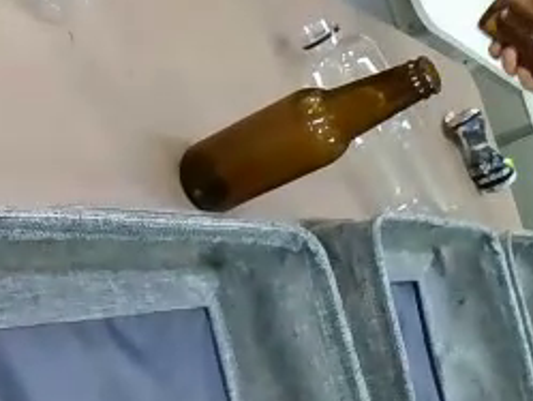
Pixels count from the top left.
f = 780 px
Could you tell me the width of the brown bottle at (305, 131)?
2.0 inches
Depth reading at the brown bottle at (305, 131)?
19.1 inches
